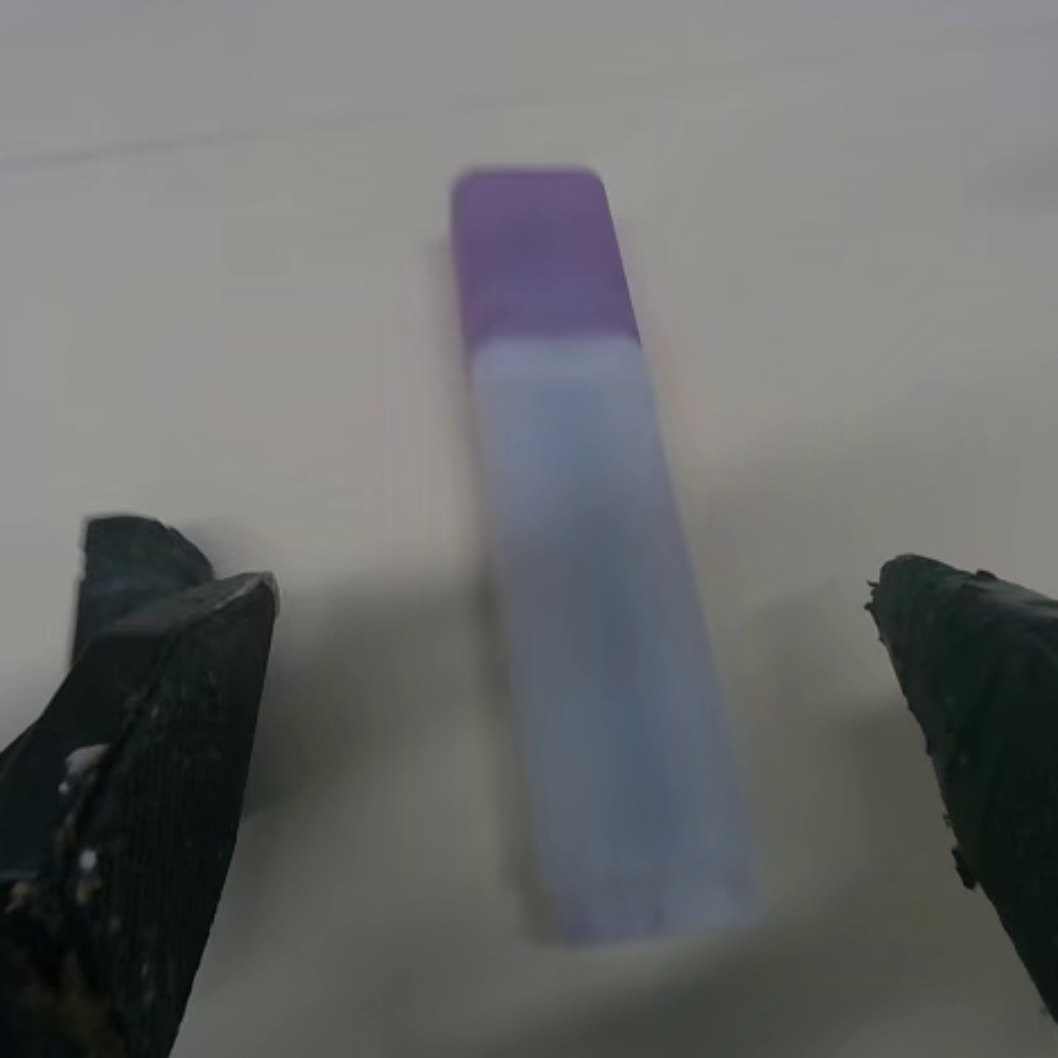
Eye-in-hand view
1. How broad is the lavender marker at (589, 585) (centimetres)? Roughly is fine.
3
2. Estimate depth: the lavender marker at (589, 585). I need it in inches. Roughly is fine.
5
